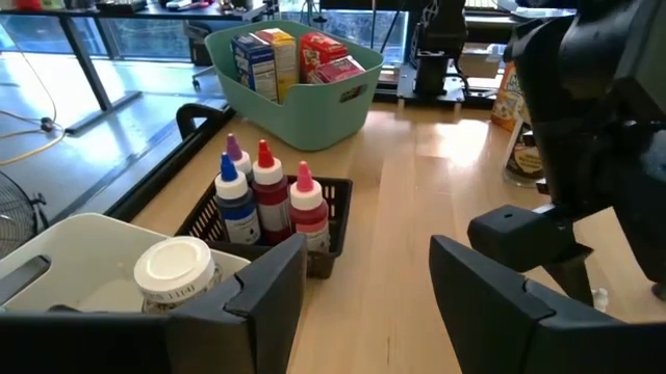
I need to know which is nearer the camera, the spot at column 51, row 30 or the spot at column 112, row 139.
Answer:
The spot at column 112, row 139.
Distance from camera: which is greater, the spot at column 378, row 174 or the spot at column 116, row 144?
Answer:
The spot at column 116, row 144.
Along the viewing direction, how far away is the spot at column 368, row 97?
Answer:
Approximately 534 millimeters.
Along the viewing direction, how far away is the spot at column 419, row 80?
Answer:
Approximately 647 millimeters.
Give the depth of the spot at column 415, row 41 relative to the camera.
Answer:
Approximately 601 millimeters.
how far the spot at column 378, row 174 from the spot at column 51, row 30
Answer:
Approximately 4406 millimeters.
